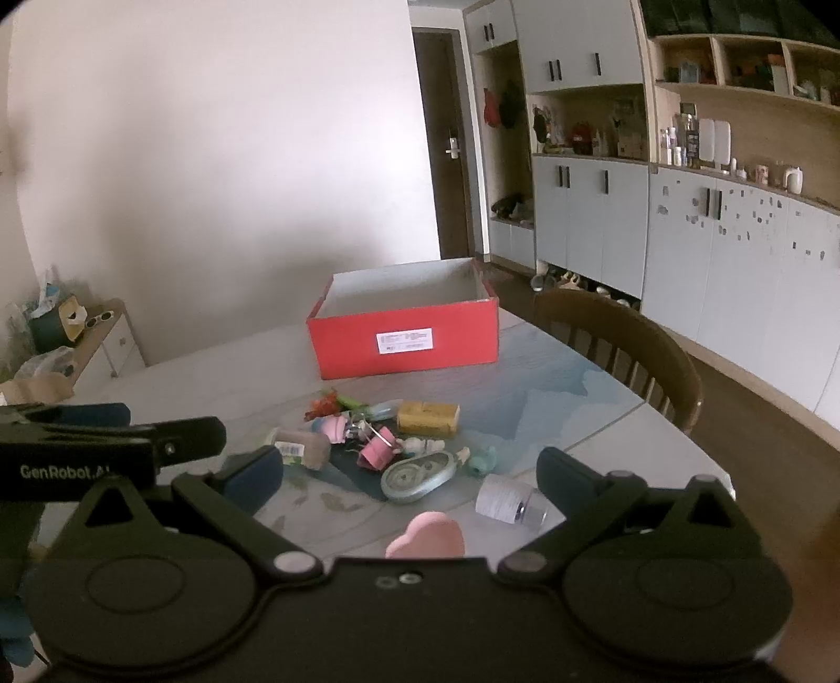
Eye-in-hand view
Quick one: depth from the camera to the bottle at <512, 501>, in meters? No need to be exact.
Looks like 0.32 meters.
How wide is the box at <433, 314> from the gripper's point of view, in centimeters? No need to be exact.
It's about 27 centimeters across.
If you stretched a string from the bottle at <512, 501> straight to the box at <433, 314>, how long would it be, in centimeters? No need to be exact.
It's about 29 centimeters.
